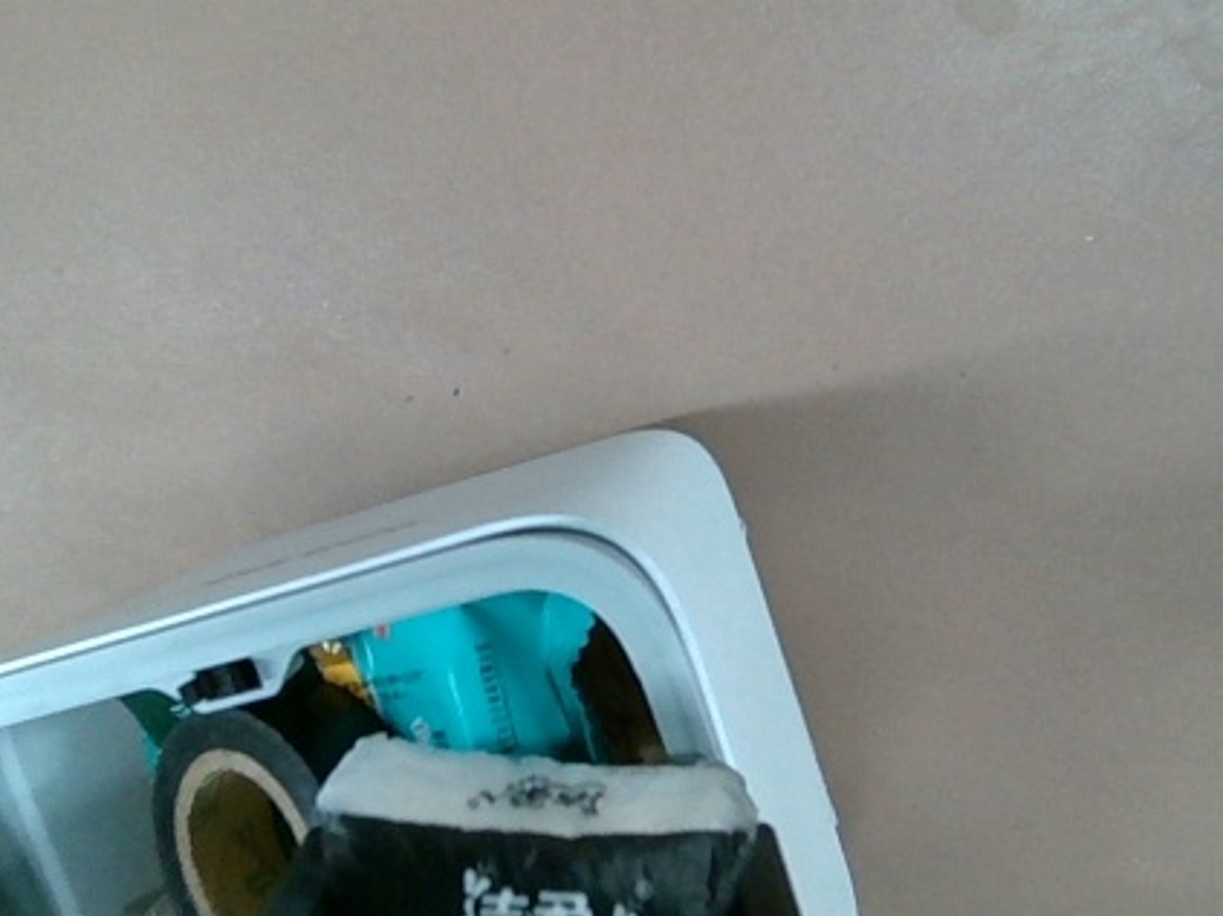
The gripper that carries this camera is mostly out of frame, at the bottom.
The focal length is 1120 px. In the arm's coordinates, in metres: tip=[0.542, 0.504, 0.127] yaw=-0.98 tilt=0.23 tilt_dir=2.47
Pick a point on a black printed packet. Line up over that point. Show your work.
Black printed packet: at (527, 911)
Where the gripper would land: (540, 876)
Gap right in the picture ≈ 0.008 m
Gap up in the picture ≈ 0.015 m (measured in the arm's xy plane; from this camera angle, the point appears below the landing spot)
Picture right, in the arm's axes = (cos(yaw), sin(yaw)) = (cos(-0.98), sin(-0.98)) = (0.557, -0.830)
Picture up, in the arm's axes = (-sin(yaw), cos(yaw)) = (0.830, 0.557)
Move = gap right × picture right + gap up × picture up = 0.008 × (0.557, -0.830) + 0.015 × (0.830, 0.557) = (0.017, 0.002) m
Target = tip + move = (0.542, 0.504) + (0.017, 0.002) = (0.559, 0.506) m
Length of the move = √(0.017² + 0.002²) = 0.017 m
Lined up before moving (within 0.02 m)? 0.017 < 0.02, so yes
